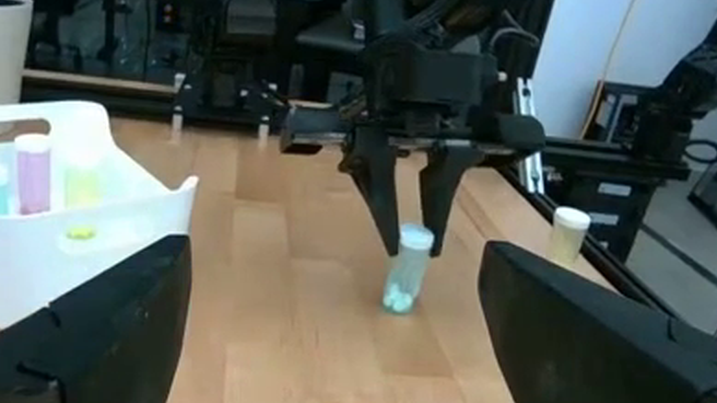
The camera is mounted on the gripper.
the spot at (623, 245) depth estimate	90 centimetres
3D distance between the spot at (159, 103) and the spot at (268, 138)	15 centimetres
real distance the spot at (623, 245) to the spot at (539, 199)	26 centimetres
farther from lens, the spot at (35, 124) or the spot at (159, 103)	the spot at (159, 103)
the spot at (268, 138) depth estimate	73 centimetres
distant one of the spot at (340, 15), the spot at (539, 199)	the spot at (340, 15)
